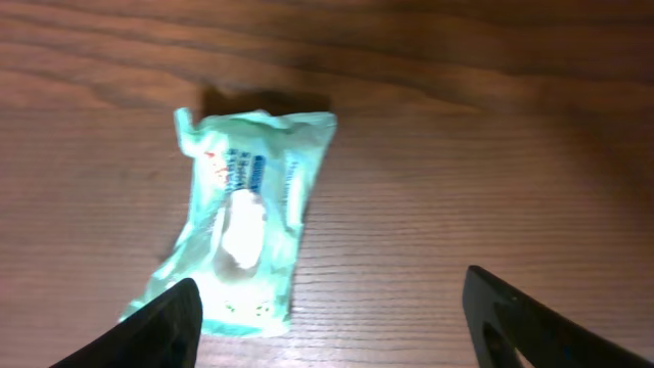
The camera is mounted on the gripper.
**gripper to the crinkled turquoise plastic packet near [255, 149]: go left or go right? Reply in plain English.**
To bring the tool in line with the crinkled turquoise plastic packet, nudge it left.

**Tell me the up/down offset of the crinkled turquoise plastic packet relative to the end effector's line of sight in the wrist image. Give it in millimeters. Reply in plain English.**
Relative to where the jaws point in the wrist view, the crinkled turquoise plastic packet is 24 mm up.

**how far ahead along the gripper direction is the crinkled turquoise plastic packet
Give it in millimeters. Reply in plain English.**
The fingertips would come level with the crinkled turquoise plastic packet after a forward move of 65 mm.

